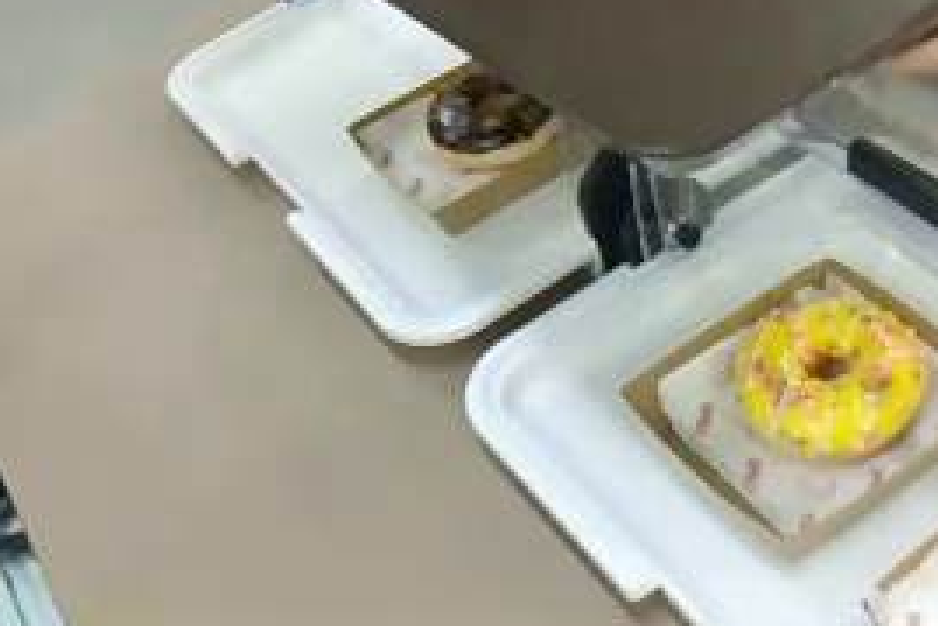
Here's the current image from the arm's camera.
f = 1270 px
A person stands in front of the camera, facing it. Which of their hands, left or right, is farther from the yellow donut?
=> right
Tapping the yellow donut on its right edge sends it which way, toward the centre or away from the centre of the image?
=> toward the centre
